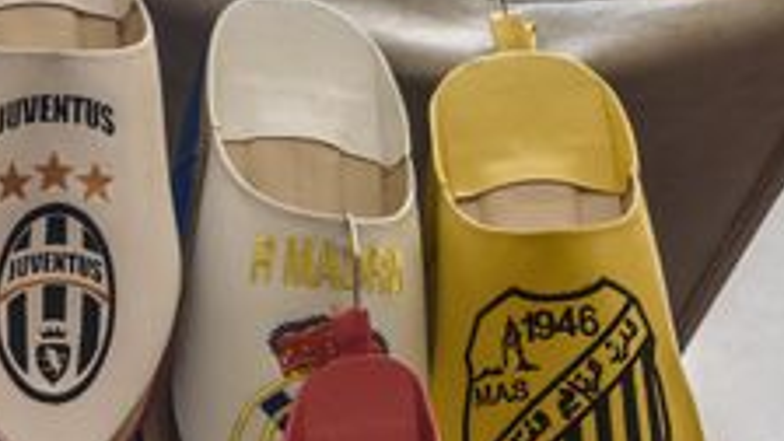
Question: How far away does the yellow slipper at [558, 351] sit from the point where this was shot (centimetres)?
Answer: 104.6 cm.

